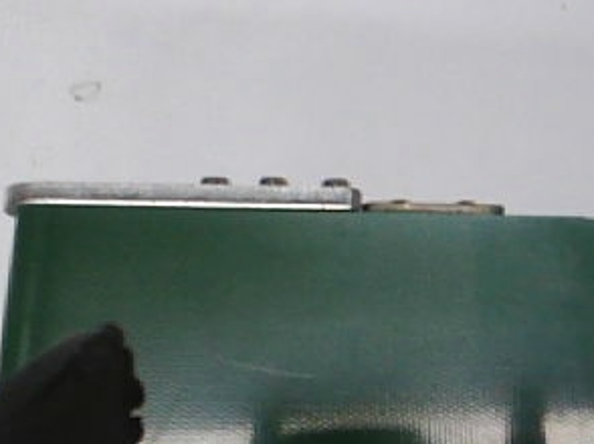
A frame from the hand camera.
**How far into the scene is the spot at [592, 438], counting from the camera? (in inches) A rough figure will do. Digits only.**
8

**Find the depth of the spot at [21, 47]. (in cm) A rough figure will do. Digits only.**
31

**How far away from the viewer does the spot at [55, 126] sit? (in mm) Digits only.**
306

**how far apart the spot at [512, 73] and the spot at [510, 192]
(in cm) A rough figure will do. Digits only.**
4

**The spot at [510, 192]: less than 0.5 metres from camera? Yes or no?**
yes

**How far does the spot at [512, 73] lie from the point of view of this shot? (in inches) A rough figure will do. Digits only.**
12

